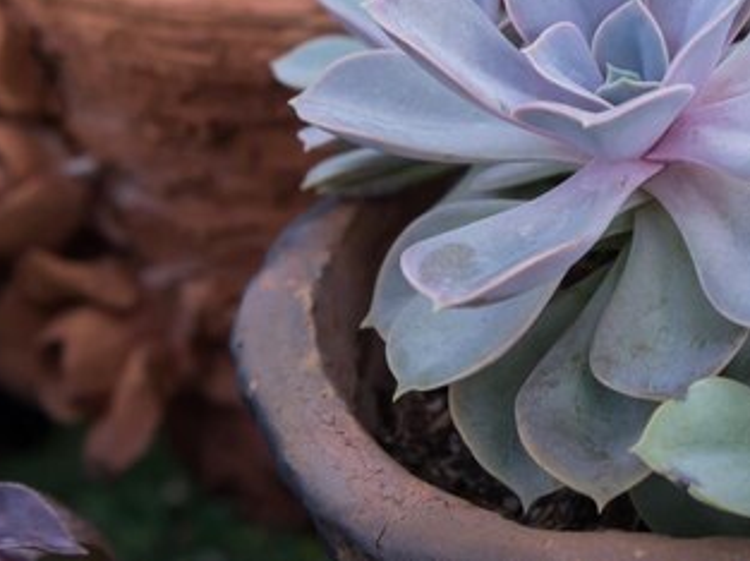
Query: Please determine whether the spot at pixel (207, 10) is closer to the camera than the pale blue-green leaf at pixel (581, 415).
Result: No.
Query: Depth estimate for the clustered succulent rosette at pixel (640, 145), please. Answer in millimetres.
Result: 563 mm.
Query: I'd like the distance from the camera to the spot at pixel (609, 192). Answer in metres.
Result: 0.56 m.
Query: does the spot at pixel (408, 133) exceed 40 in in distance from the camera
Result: No.
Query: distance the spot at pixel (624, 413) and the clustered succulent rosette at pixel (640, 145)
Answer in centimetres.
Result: 6 cm.
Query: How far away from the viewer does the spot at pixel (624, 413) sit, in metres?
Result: 0.57 m.
